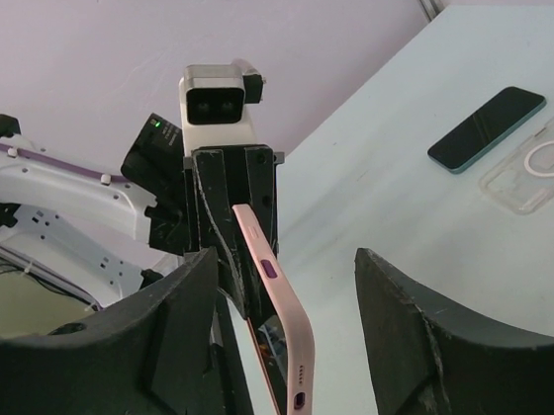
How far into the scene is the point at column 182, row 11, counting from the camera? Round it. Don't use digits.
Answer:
seventy-two centimetres
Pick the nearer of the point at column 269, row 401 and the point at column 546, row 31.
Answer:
the point at column 269, row 401
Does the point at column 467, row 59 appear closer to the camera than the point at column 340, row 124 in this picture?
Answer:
yes
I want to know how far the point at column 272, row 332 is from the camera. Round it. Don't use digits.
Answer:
twenty-two centimetres
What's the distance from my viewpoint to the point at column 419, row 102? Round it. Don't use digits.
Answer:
sixty-five centimetres
